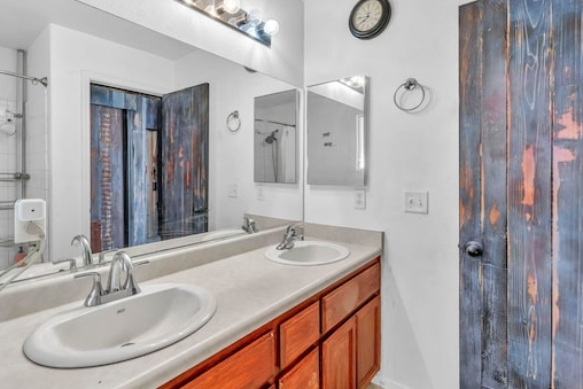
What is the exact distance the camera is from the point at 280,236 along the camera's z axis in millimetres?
2062

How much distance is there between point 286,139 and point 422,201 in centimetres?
91

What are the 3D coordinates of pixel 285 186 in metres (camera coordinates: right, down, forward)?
(-0.05, -0.06, 2.08)

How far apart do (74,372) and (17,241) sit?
0.53 m

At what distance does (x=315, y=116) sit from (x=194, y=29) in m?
0.95

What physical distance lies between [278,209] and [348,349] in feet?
2.82

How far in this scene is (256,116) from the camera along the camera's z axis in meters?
1.89

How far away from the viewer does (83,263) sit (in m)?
1.15

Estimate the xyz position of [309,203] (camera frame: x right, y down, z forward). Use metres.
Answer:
(0.11, 0.06, 2.18)

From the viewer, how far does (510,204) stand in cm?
151

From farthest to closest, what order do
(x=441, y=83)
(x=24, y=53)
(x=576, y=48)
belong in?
(x=441, y=83) > (x=576, y=48) > (x=24, y=53)

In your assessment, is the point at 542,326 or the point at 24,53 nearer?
the point at 24,53

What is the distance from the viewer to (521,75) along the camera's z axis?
144cm

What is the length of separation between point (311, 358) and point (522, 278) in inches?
39.3

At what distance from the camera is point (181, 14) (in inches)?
54.9

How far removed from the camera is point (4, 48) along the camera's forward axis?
0.93m

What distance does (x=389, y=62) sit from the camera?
71.2 inches

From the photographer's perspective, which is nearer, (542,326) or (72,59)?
(72,59)

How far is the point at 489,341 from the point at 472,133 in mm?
985

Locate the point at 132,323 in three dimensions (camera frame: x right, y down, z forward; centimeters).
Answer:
(-55, 44, 109)

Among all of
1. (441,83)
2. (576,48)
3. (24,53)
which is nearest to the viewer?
(24,53)

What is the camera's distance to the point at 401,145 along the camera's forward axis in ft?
5.92
